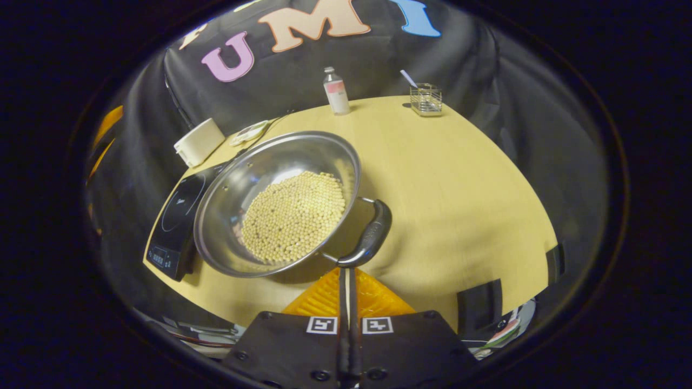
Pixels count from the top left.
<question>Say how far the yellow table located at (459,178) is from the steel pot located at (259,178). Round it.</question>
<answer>0.37 meters</answer>
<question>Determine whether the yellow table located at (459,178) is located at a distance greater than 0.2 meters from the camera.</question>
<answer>yes</answer>
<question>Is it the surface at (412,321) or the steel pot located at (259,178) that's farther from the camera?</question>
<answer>the steel pot located at (259,178)</answer>
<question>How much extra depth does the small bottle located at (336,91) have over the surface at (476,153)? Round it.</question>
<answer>0.15 meters</answer>
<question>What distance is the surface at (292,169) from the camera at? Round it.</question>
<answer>0.32 meters</answer>
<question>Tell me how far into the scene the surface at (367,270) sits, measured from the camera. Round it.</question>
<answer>0.19 meters</answer>
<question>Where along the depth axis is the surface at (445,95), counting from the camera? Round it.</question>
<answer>0.52 meters</answer>
